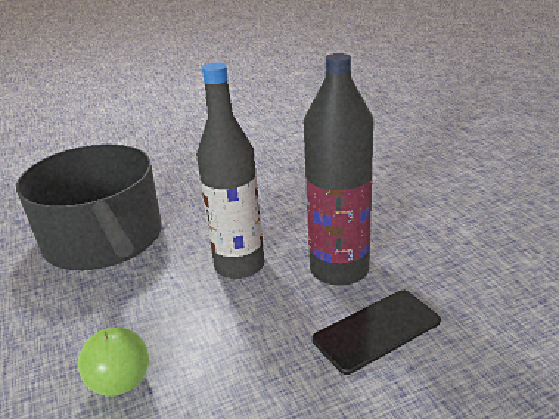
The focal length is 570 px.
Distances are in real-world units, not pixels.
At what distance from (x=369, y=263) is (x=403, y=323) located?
126mm

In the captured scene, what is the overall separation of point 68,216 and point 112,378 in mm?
284

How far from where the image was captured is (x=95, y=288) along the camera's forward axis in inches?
32.85

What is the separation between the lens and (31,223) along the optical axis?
86.2cm

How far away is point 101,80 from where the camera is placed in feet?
5.28

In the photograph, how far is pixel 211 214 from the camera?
78.4cm

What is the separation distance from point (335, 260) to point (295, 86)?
0.80 m

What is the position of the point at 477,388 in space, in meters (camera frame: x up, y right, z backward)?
(-0.202, 0.223, -0.637)

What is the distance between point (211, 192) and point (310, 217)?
0.14 metres

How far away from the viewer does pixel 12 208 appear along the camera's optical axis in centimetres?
104.2

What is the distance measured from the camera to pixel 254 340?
725 mm

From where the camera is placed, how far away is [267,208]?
98.8 centimetres

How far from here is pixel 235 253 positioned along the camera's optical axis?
80.7 cm

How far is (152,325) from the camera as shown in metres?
0.76

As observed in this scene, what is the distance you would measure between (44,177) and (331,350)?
0.56 meters

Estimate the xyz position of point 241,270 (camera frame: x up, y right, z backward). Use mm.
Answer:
(-88, -55, -824)

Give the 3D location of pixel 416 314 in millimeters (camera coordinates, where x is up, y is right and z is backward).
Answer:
(-136, 177, -732)
